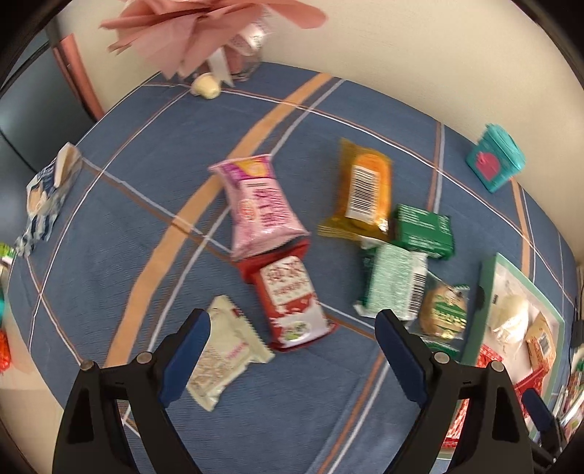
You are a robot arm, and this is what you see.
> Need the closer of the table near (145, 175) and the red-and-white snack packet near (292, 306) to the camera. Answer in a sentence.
Of the table near (145, 175) and the red-and-white snack packet near (292, 306), the lower depth value goes to the red-and-white snack packet.
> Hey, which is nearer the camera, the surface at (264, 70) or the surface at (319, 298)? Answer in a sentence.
The nearer to the camera, of the surface at (264, 70) and the surface at (319, 298), is the surface at (319, 298).
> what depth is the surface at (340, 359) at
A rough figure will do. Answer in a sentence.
Relative to the camera, the surface at (340, 359) sits at a depth of 17 cm.
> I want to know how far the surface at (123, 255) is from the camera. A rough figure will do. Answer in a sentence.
The depth of the surface at (123, 255) is 19 cm.
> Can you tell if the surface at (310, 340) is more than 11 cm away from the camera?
Yep.
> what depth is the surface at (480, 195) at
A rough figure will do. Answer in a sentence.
The estimated depth of the surface at (480, 195) from the camera is 24 cm.
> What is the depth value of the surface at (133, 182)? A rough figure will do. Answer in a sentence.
In this image, the depth of the surface at (133, 182) is roughly 23 cm.
